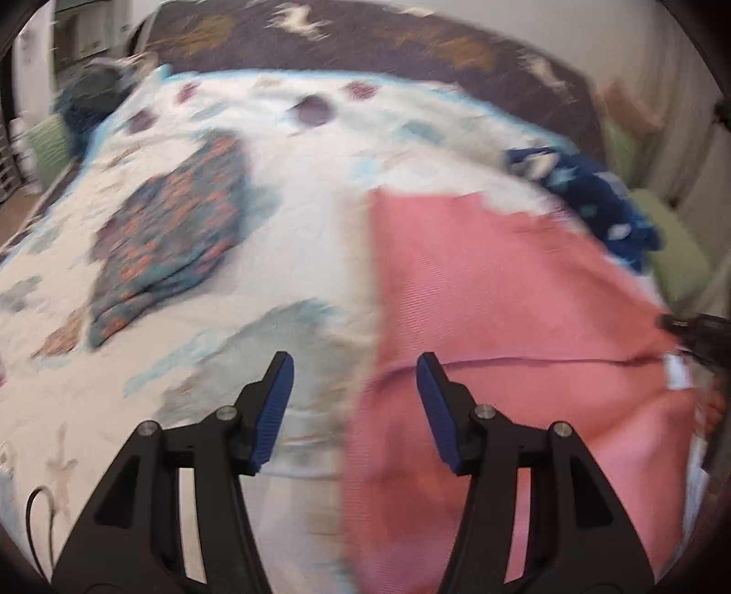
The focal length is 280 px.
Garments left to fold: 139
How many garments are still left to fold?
139 garments
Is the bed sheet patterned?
Yes, the sheet has a pattern printed on it.
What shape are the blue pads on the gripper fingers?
They're narrow, slanted strips, roughly rectangular.
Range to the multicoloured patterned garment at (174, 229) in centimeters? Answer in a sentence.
The camera is separated from the multicoloured patterned garment at (174, 229) by 23.2 centimeters.
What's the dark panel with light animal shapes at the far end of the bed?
A headboard
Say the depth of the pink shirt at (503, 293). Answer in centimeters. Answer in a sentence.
Relative to the camera, the pink shirt at (503, 293) sits at a depth of 19.6 centimeters.
